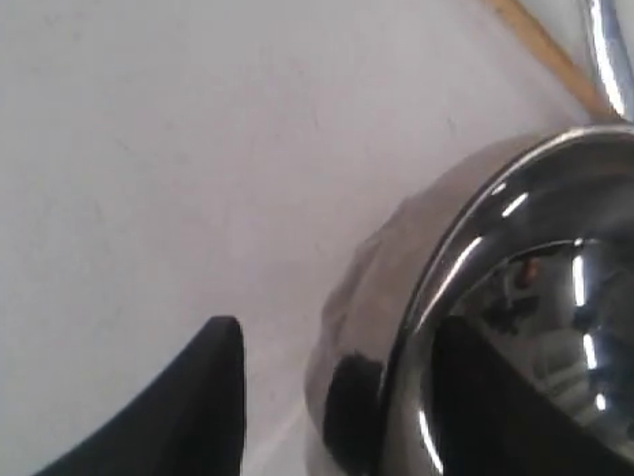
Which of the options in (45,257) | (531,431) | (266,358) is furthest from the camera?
(266,358)

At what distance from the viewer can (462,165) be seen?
0.186m

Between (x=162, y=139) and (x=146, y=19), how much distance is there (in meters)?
0.027

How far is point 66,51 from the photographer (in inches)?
5.46

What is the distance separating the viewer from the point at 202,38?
0.152 m

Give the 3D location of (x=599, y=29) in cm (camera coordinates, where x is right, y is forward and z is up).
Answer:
(9.3, 21.6, 6.9)

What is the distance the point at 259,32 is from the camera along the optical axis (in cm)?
15.9

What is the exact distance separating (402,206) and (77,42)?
0.089 meters

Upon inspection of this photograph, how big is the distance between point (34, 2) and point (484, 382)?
11.3 centimetres

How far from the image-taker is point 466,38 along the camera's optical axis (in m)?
0.189

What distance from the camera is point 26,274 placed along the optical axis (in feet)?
0.445

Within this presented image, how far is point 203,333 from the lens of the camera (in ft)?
0.356

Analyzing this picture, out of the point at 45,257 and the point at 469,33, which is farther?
the point at 469,33

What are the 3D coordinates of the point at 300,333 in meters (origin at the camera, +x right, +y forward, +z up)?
(-0.004, 0.164, -0.023)

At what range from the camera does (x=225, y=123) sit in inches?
6.10

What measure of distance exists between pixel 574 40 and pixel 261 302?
0.134 m

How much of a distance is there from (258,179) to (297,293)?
29mm

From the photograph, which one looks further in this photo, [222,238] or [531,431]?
[222,238]

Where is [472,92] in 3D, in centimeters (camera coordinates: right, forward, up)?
(4.5, 19.0, 4.2)

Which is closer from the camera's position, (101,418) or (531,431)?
(531,431)

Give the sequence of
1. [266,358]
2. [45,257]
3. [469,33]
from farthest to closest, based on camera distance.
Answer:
1. [469,33]
2. [266,358]
3. [45,257]

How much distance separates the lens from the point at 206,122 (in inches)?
6.01

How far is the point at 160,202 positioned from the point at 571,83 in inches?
5.38
